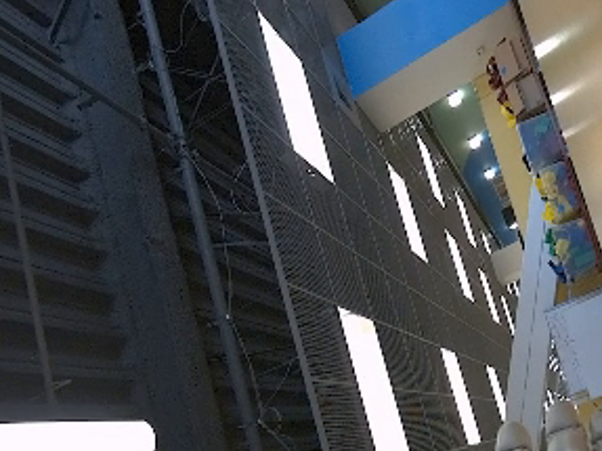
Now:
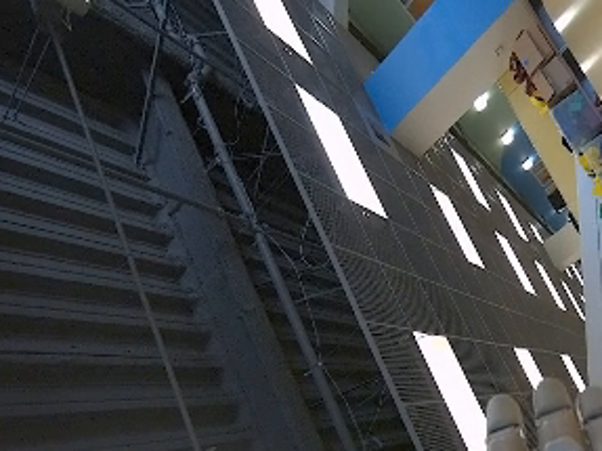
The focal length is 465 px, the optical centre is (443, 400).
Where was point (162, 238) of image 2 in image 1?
[67, 132]
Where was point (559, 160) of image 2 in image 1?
[517, 176]
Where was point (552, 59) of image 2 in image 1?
[528, 75]
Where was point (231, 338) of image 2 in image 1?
[130, 266]
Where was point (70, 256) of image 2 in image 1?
out of view
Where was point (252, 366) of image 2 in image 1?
[149, 301]
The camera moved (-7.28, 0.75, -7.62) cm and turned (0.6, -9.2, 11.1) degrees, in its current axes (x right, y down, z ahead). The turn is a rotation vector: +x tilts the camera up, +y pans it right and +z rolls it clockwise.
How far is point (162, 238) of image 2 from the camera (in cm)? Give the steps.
In image 1: (67, 132)
Lens distortion: small, but non-square pixels can throw off triangulation
Estimated depth ≈ 291.3 cm
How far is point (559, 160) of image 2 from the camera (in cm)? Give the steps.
In image 1: (517, 176)
Lens distortion: small, but non-square pixels can throw off triangulation
Estimated depth ≈ 491.9 cm
